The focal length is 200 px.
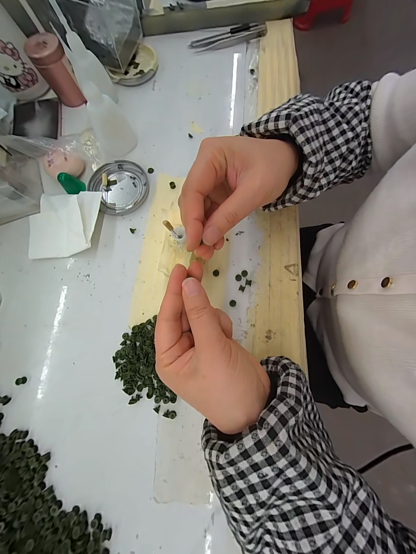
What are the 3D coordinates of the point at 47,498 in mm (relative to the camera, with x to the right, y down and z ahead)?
(-153, 210, 217)

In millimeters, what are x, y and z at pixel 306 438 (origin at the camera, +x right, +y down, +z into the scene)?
(74, 118, 158)

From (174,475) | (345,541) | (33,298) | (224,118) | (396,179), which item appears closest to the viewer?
(345,541)

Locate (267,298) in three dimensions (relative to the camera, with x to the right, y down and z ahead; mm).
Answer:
(70, 23, 239)

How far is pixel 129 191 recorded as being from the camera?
0.272 m

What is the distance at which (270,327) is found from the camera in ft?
0.765

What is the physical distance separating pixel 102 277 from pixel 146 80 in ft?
1.027

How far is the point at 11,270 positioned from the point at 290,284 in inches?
13.61

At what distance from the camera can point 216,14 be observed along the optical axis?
0.977 ft

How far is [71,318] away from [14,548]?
0.197 meters

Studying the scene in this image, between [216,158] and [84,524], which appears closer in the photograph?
[216,158]

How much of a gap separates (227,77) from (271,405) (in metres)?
0.428

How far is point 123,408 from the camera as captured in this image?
228mm

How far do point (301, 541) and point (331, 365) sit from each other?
0.248 meters

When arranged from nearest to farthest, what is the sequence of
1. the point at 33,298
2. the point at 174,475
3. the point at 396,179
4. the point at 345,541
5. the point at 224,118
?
1. the point at 345,541
2. the point at 396,179
3. the point at 174,475
4. the point at 33,298
5. the point at 224,118

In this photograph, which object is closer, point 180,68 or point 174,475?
point 174,475

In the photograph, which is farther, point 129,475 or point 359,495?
point 129,475

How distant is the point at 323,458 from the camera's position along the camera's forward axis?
153mm

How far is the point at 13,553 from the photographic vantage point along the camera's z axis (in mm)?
204

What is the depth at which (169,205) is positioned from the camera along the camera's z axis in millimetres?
266

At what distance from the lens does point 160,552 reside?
208mm

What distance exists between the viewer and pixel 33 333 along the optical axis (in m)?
0.249

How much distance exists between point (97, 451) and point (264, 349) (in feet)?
0.658
